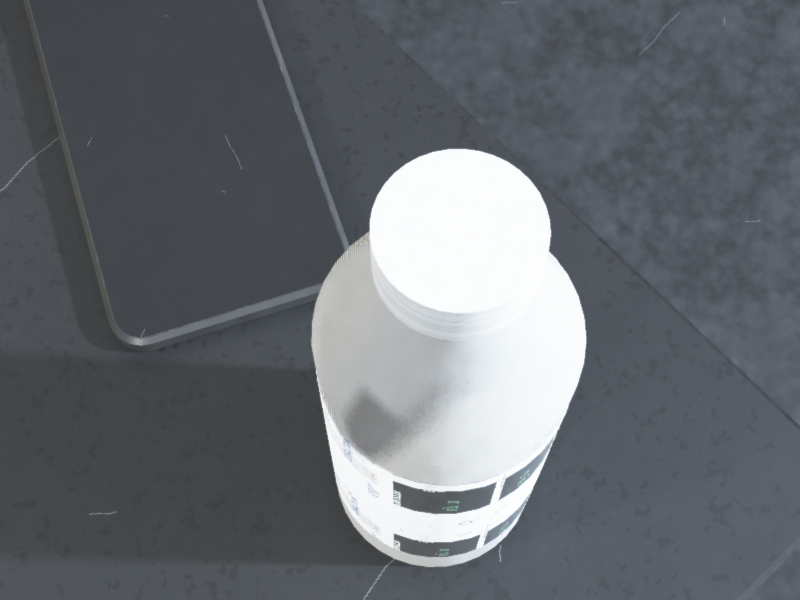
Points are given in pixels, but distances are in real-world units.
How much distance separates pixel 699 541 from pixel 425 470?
131 millimetres

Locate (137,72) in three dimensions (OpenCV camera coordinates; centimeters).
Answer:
(-8.4, -7.2, 39.1)

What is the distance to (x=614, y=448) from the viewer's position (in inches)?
13.89

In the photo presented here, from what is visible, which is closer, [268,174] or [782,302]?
[268,174]

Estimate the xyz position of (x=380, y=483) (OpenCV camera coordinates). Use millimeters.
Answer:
(-4, 40, 266)

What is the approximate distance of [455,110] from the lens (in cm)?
39.5

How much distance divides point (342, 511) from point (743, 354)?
2.462 feet

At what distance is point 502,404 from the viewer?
0.23 m

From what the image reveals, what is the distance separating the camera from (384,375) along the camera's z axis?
22.7 cm

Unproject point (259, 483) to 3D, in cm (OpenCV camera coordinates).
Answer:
(-4.0, 5.2, 34.9)

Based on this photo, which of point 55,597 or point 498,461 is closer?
point 498,461

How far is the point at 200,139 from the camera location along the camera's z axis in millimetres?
381

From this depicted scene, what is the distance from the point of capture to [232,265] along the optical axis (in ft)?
1.20

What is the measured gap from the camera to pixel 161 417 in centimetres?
35.6

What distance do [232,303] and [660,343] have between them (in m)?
0.13

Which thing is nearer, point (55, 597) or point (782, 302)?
point (55, 597)

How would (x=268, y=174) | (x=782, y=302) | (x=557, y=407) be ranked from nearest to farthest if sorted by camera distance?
(x=557, y=407), (x=268, y=174), (x=782, y=302)

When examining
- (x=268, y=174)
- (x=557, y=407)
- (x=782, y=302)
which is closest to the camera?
(x=557, y=407)

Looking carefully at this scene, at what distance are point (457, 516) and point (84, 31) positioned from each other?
0.21 metres

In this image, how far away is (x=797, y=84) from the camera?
1131 mm

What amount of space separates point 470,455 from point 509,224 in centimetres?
5.3

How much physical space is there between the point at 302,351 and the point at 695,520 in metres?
0.12

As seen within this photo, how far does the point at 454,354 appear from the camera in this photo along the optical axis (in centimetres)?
21.7
